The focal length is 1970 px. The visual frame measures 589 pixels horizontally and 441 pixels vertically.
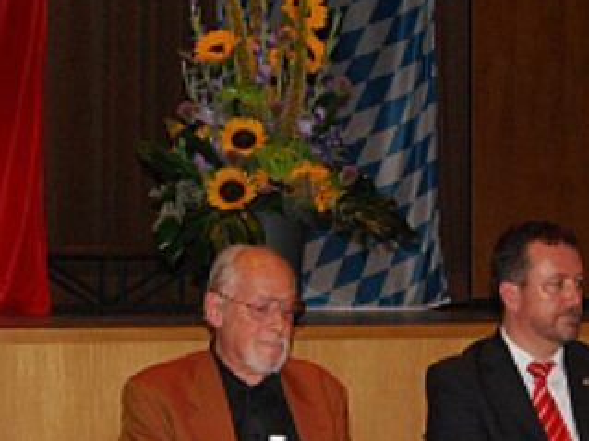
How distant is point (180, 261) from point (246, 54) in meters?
0.63

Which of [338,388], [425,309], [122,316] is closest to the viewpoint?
[338,388]

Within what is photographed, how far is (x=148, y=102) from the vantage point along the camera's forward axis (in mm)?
9979

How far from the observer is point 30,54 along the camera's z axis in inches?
285

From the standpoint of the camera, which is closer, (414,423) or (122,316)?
(414,423)

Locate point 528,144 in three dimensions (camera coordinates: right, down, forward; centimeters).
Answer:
(118, -38, 986)

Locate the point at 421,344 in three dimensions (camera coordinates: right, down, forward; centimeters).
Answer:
(36, 35, 557)

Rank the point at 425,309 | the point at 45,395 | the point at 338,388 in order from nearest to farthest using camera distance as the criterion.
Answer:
the point at 338,388, the point at 45,395, the point at 425,309

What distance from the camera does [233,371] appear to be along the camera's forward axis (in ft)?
13.9

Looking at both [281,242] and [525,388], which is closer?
[525,388]

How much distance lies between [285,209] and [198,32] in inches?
27.3

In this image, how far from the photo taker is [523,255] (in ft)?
14.7

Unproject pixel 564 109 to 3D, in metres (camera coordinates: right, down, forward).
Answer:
(1.37, -0.56, 9.91)

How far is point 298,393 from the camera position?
14.0 ft

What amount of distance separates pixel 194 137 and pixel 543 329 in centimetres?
160

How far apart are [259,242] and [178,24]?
15.1ft

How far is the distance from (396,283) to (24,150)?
230 cm

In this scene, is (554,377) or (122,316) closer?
(554,377)

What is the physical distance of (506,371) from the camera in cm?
439

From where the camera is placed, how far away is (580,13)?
32.5 ft

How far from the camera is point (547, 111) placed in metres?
9.88

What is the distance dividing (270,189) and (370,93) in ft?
12.0

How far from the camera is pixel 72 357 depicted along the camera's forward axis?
5232 mm
